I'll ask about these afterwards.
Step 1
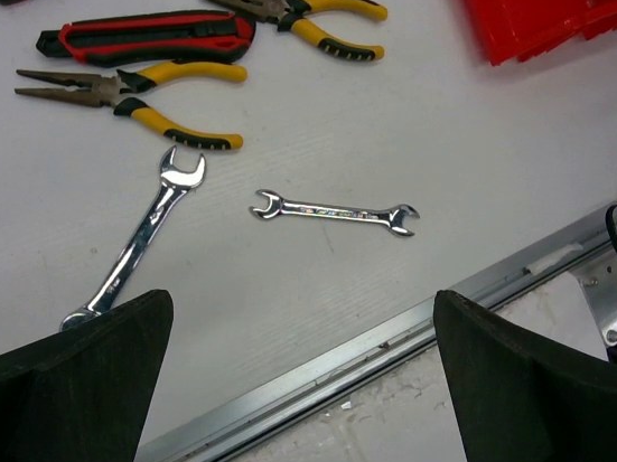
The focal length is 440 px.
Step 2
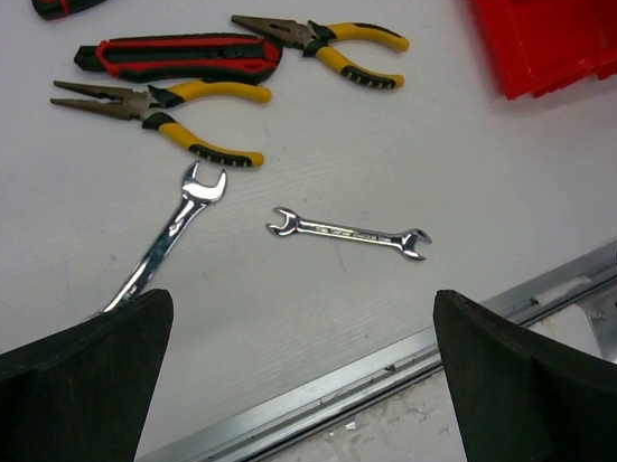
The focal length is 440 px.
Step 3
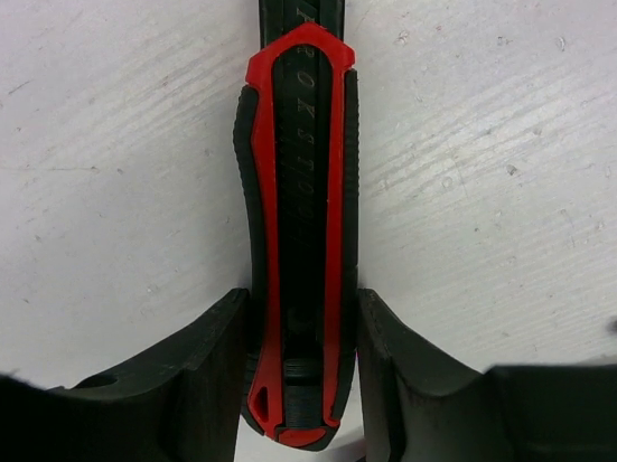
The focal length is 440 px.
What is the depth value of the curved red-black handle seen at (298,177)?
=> 11.8 cm
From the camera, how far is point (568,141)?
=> 12.7 cm
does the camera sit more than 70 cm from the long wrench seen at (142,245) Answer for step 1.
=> no
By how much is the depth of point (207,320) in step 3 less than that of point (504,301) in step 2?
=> 30.1 cm
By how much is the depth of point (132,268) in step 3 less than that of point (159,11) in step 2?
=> 22.5 cm
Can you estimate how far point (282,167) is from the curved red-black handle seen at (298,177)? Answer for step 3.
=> 0.5 cm
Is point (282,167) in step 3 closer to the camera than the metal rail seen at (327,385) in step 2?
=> yes
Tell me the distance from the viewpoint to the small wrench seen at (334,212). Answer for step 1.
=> 37.3 cm
